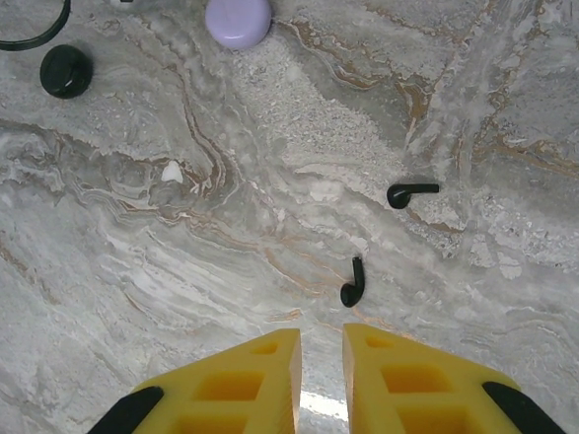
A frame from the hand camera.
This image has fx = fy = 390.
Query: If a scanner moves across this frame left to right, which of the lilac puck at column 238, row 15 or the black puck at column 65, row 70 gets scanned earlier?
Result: the black puck
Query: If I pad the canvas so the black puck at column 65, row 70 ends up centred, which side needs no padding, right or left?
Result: right
